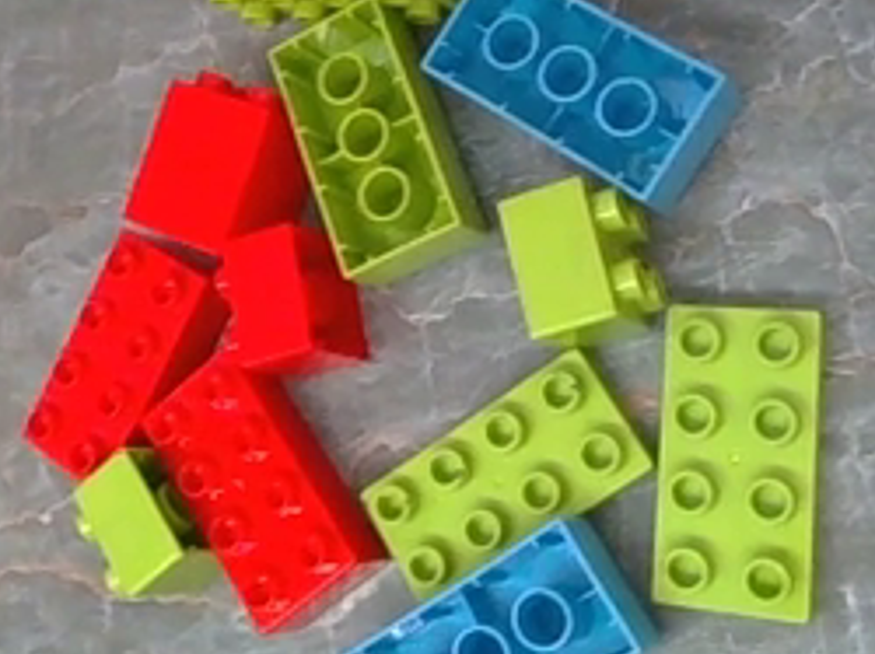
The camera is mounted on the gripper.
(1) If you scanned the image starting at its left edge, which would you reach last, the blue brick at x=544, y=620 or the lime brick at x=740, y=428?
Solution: the lime brick
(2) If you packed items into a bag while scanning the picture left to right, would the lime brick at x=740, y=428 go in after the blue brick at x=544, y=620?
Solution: yes
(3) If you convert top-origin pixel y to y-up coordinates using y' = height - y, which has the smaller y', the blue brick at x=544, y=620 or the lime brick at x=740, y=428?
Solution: the blue brick
